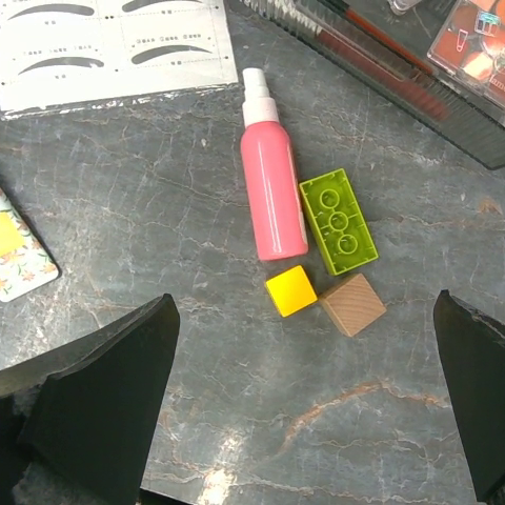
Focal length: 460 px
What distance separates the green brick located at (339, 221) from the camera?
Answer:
It's about 30.7 cm away.
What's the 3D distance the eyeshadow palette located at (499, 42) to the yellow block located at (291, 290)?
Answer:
roughly 20.0 cm
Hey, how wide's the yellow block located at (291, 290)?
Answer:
About 2.6 cm across.
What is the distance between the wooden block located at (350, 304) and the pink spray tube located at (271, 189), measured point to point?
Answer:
Estimated: 8.8 cm.
